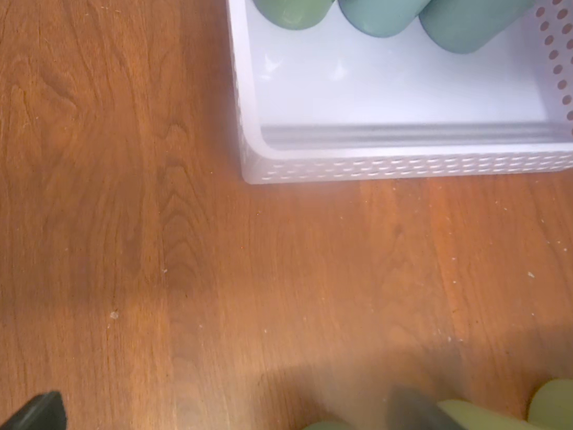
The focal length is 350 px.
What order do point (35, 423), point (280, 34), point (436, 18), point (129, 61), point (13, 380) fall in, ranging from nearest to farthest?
point (35, 423), point (13, 380), point (129, 61), point (280, 34), point (436, 18)

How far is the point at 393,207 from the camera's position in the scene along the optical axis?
1.048 ft

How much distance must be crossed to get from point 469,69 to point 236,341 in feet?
1.07

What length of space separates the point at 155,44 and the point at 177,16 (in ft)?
0.11

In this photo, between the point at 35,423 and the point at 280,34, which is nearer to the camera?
the point at 35,423

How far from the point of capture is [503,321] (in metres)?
0.33

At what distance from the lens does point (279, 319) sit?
27.2 centimetres

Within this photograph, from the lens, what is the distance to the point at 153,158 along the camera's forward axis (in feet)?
0.86

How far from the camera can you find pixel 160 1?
0.29 meters

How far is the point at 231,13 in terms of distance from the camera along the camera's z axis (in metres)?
0.21

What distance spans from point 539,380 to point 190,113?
13.90 inches

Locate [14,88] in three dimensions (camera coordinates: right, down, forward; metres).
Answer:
(-0.211, -0.092, 0.238)

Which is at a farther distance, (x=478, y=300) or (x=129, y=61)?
(x=478, y=300)

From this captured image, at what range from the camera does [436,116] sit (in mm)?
349

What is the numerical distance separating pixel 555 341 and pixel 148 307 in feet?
1.11

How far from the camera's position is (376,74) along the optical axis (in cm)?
33.8

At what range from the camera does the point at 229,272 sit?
266 millimetres

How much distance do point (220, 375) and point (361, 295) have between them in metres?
0.12

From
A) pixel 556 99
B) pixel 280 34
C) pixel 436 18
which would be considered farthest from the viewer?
pixel 556 99

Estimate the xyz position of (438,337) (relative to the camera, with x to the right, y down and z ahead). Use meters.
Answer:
(0.118, 0.091, 0.310)

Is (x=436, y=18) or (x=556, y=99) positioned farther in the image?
(x=556, y=99)

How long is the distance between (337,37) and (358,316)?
23.3 cm

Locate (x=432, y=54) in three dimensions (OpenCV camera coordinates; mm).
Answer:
(136, -146, 361)
